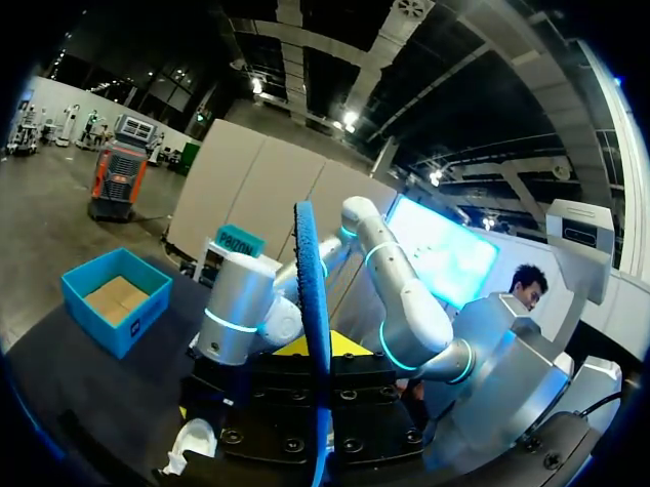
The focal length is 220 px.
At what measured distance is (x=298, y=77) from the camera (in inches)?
179.92

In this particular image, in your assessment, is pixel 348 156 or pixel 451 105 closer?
pixel 451 105

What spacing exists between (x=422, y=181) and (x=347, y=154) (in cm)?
271.2

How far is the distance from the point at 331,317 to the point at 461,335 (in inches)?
76.37

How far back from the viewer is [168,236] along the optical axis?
2.413 metres

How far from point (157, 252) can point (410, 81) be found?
17.359ft

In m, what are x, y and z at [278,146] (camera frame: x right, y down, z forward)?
(-0.513, -1.079, 2.191)

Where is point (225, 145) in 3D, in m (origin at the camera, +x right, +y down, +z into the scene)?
(-1.188, -1.182, 2.203)

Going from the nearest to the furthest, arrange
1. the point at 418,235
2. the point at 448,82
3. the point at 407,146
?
the point at 418,235 → the point at 448,82 → the point at 407,146

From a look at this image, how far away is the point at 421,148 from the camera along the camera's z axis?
17.610 feet

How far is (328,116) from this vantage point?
6.136 metres

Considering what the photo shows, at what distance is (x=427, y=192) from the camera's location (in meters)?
6.690

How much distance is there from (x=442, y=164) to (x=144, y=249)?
7030 millimetres

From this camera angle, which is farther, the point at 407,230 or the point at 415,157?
the point at 415,157

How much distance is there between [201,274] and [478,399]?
2085 mm

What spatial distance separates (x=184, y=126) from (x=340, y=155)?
5.679 m

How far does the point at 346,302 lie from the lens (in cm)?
227.0

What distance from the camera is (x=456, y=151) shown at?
14.508 feet

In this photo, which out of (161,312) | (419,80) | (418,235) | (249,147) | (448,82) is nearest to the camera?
(161,312)

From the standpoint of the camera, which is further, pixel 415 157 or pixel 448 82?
pixel 415 157

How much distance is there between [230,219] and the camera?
2.339 m

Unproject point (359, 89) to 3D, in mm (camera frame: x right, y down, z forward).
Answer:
(817, -3676, 4184)

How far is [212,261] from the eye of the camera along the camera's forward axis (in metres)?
1.755
